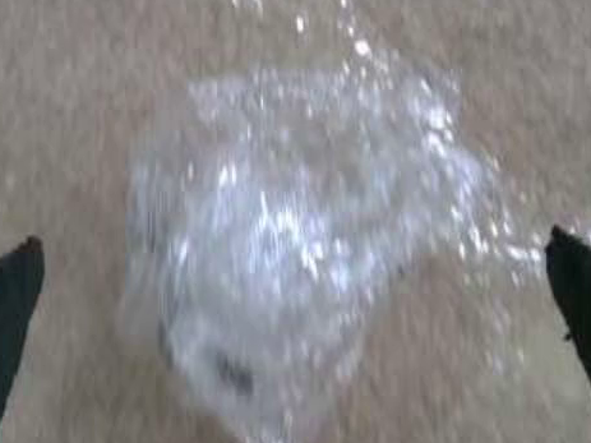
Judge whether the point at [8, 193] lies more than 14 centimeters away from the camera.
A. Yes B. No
A.
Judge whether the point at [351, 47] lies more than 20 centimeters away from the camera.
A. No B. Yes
B.
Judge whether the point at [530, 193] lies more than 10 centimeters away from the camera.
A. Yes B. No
A.
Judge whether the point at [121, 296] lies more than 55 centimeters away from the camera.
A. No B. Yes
A.
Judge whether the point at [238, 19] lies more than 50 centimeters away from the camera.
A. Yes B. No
B.
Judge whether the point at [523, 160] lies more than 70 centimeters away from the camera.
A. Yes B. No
B.
